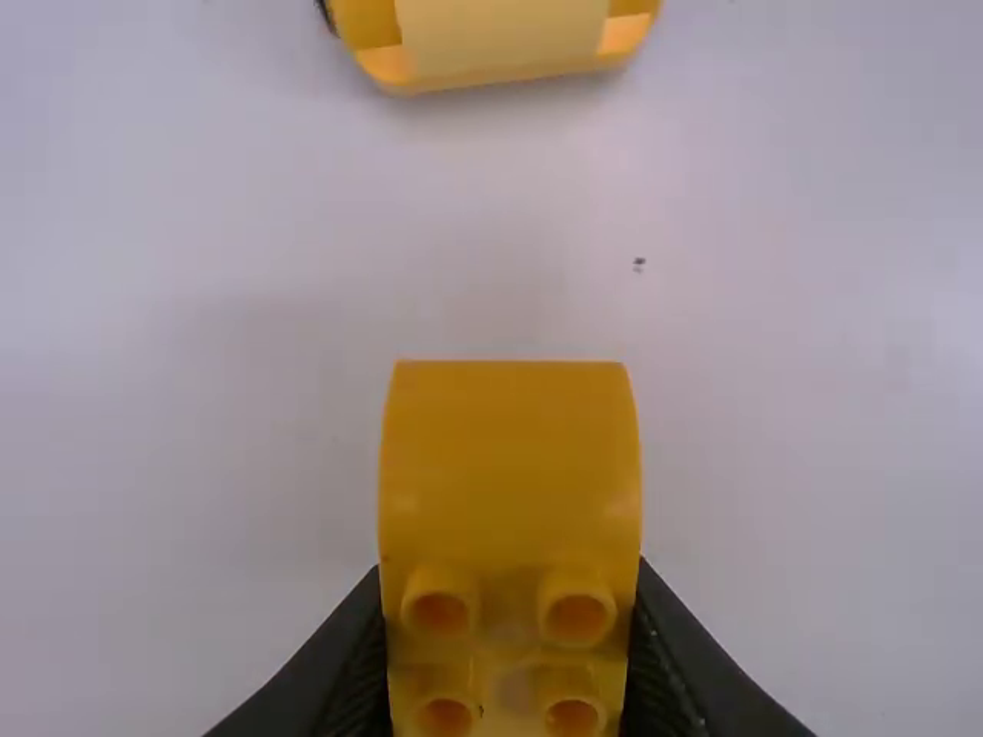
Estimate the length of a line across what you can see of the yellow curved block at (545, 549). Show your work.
True size ≈ 3.2 cm
Endpoints: (380, 549), (639, 549)
Size in pixels = 639 - 380 = 259 px
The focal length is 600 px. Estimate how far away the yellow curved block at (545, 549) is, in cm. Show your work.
Distance from the camera = focal length × true size / size in pixels = 600 × 3.2 / 259 = 7.4 cm
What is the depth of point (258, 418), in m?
0.136
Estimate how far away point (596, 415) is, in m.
0.077
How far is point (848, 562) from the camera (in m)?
0.142
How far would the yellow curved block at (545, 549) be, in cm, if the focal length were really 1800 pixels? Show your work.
Distance from the camera = focal length × true size / size in pixels = 1800 × 3.2 / 259 = 22.2 cm
